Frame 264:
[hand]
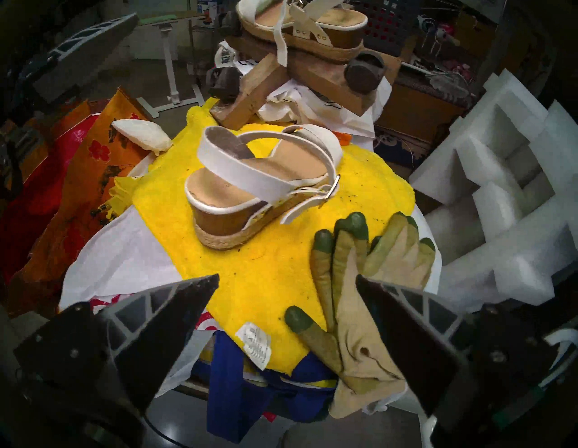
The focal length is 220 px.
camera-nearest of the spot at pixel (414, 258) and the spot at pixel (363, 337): spot at pixel (363, 337)
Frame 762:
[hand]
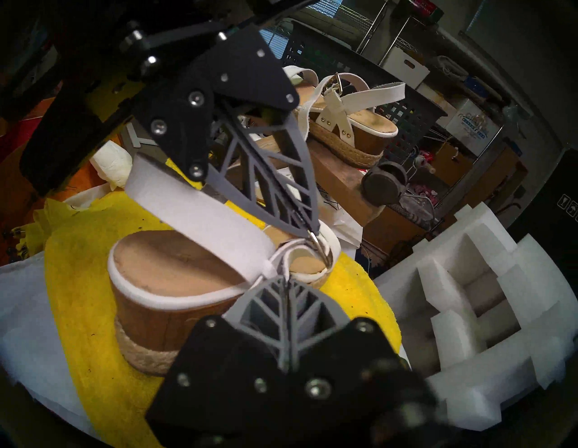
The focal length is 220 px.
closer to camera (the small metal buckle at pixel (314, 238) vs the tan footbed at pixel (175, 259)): tan footbed
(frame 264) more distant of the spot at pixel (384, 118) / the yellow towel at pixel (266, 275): spot at pixel (384, 118)
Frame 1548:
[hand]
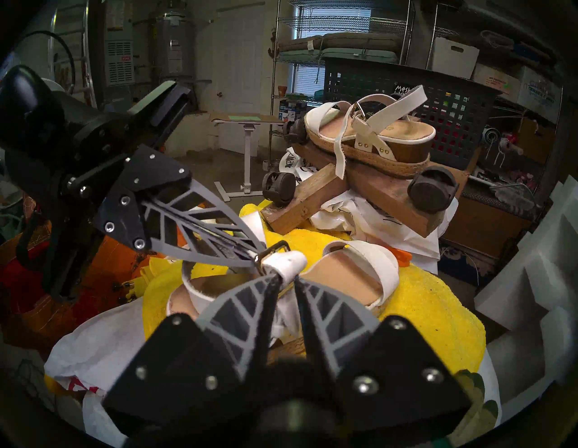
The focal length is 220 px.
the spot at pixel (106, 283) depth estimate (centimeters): 23.7
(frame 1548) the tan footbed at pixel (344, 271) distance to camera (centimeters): 24.6
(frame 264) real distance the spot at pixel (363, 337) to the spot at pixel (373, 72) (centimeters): 28.8
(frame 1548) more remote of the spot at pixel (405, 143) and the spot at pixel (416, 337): spot at pixel (405, 143)
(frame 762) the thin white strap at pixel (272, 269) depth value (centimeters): 11.2
